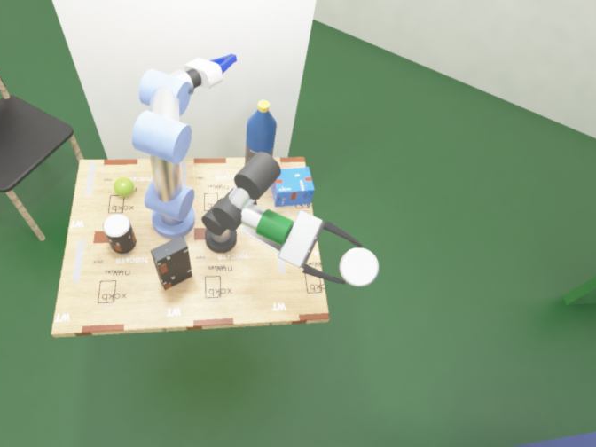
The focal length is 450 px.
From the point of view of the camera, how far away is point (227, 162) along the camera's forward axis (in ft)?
4.98

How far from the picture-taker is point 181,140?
1.05 metres

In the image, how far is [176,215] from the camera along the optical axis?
4.051 feet

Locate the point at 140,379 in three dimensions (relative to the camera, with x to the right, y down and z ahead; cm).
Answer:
(-69.9, 69.0, 196.9)

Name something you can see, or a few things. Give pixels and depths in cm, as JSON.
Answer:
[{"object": "can", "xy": [120, 233], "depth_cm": 120.6}, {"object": "box", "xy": [172, 262], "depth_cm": 115.3}]

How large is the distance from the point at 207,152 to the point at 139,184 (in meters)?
0.53

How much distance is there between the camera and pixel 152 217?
1330mm

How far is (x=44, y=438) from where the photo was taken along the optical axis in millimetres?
1797

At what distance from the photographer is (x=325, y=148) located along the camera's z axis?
2.81 m

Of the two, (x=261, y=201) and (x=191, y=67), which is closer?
(x=191, y=67)

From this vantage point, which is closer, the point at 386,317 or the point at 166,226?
the point at 166,226

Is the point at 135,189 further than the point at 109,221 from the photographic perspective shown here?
Yes

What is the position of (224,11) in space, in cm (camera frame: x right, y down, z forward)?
(-22.3, -64.6, 136.3)

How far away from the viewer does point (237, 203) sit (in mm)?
1012

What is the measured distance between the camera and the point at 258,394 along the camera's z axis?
2.01 meters

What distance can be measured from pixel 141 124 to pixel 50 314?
145.5 cm

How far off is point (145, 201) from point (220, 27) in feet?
2.00

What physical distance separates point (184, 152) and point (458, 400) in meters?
1.75
